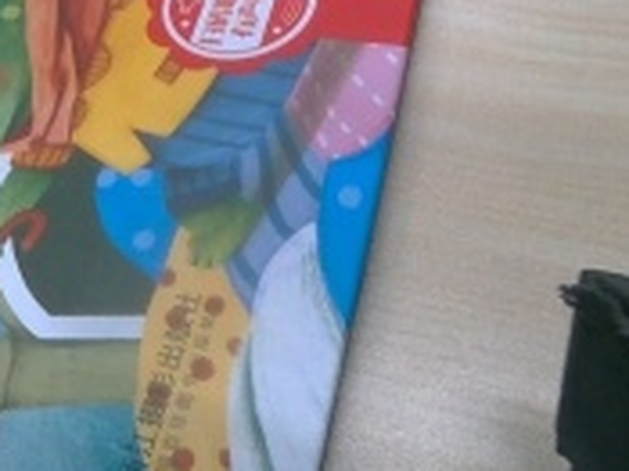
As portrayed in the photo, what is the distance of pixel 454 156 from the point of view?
0.155 metres

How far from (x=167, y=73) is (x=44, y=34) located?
33 millimetres

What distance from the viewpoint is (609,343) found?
8.8 cm

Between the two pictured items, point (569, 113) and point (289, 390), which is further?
point (569, 113)

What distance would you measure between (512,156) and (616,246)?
2.5 cm

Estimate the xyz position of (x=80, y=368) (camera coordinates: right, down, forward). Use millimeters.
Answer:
(-41, 23, 133)

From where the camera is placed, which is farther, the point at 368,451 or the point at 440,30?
the point at 440,30

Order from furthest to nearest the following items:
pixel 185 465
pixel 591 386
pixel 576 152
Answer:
pixel 576 152, pixel 185 465, pixel 591 386

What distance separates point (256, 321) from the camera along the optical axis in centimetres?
13.7

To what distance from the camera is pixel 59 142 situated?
0.515 feet

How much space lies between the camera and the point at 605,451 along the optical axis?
3.55 inches

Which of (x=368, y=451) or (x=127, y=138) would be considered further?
(x=127, y=138)

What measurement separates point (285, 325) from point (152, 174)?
0.042 metres

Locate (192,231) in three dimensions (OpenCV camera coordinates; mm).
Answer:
(-23, -1, 146)

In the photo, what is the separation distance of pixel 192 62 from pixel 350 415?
0.082 meters

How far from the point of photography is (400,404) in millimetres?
131

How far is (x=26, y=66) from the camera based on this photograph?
167 millimetres

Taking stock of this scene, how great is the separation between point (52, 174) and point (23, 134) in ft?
0.043

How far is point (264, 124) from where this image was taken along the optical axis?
0.513 feet

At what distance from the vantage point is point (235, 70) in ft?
0.537

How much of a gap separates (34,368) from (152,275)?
27mm

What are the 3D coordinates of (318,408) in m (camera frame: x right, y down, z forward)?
(0.000, 0.028, 0.129)

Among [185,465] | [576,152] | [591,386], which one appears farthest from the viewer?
[576,152]
